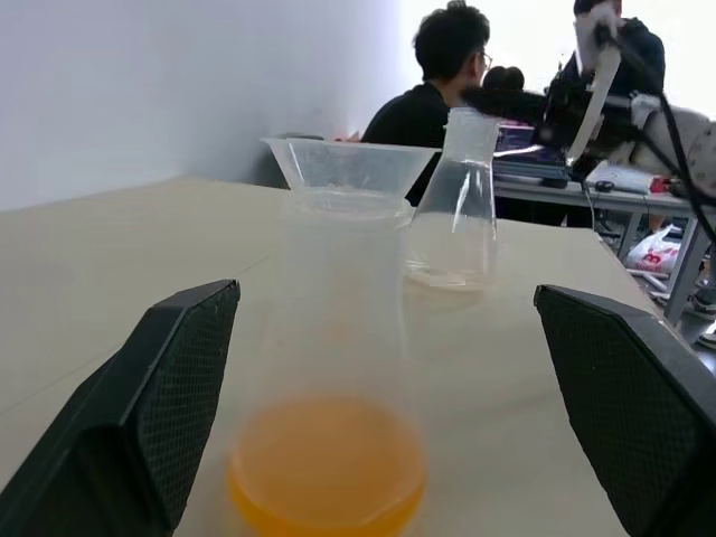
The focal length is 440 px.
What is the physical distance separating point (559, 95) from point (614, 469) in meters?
0.321

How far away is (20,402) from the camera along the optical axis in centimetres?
25.7

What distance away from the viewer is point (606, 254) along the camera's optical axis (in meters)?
0.598

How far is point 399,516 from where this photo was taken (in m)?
0.184

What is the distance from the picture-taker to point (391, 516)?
0.182 metres

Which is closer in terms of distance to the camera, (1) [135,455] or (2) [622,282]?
(1) [135,455]

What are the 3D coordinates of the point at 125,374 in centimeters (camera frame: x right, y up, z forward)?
(-3.2, -1.5, 6.1)

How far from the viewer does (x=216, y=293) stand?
8.8 centimetres

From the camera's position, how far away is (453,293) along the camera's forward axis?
41.6 centimetres

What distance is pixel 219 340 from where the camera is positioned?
0.288 ft

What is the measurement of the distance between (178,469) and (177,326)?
22 millimetres

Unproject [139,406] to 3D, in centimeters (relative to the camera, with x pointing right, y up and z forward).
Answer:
(-2.9, -1.8, 5.7)

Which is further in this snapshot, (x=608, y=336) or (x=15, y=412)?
(x=15, y=412)

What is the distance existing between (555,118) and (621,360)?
0.311 metres

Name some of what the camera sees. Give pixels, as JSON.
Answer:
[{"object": "bottle", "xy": [335, 336]}, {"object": "orange liquid", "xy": [328, 464]}, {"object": "person", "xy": [442, 79]}, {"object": "funnel", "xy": [349, 167]}]

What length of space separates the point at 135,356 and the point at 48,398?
0.257 meters

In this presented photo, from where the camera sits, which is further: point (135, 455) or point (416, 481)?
point (416, 481)

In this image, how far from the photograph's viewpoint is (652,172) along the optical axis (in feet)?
1.107
